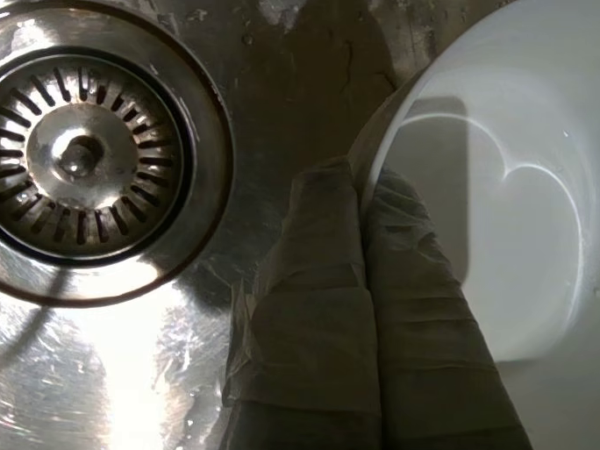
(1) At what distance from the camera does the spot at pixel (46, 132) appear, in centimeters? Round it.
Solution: 23 cm
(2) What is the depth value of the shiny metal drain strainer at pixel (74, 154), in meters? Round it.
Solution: 0.23 m
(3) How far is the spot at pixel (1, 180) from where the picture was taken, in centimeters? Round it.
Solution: 23 cm
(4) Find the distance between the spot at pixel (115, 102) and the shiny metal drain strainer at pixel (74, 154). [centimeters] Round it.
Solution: 3 cm
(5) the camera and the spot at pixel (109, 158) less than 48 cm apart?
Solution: yes
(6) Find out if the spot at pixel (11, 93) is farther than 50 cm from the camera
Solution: no
